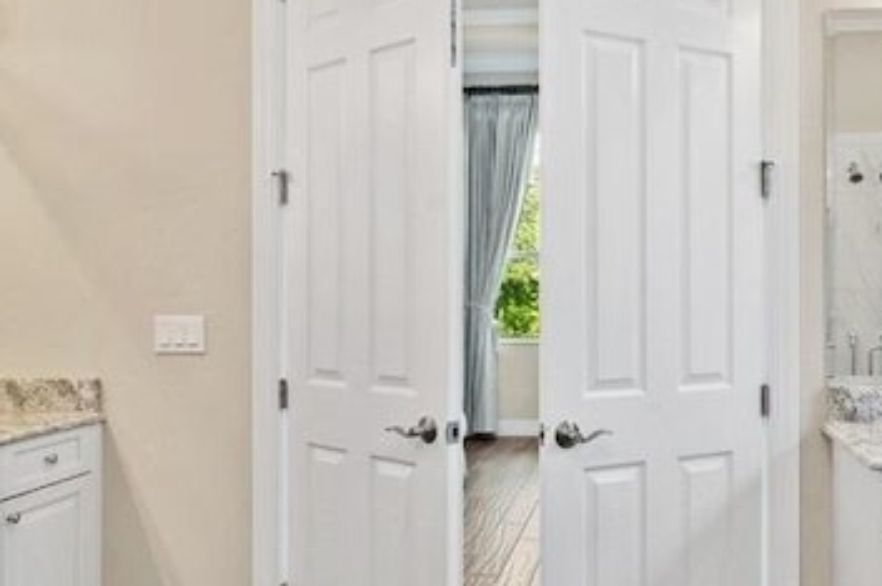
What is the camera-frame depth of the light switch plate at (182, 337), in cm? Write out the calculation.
Edge pixels: (153, 334), (205, 334)
Actual size across the line of sight ≈ 16.4 cm
Size in pixels = 205 − 153 = 52 px
Focal length ≈ 900 px
Distance from the camera = focal length × actual size ÷ size in pixels = 900 × 16.4 ÷ 52 = 283.8 cm
